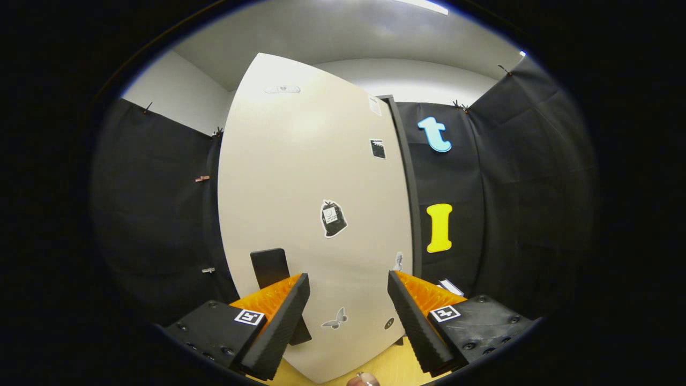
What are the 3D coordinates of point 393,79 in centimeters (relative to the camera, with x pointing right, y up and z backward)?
(34.0, 102.6, -97.6)

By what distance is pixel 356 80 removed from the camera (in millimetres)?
1018

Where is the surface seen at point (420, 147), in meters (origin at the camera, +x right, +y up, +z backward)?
(0.417, 0.343, -0.894)

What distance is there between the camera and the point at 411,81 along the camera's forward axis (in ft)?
3.135

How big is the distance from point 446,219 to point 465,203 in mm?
165

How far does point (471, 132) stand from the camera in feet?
2.760

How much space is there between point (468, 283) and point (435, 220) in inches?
22.17

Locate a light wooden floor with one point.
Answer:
(391, 364)

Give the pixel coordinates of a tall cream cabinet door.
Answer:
(300,177)

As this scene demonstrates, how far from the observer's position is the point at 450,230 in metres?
0.841

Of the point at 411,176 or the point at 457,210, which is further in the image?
the point at 457,210

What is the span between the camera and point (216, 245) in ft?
2.621

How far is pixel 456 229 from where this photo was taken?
0.836 metres

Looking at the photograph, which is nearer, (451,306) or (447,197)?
(451,306)

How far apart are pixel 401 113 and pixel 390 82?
36.4 cm

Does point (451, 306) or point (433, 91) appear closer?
point (451, 306)

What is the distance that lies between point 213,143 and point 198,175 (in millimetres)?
289

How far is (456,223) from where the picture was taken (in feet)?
2.746

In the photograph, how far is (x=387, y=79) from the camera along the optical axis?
0.982m
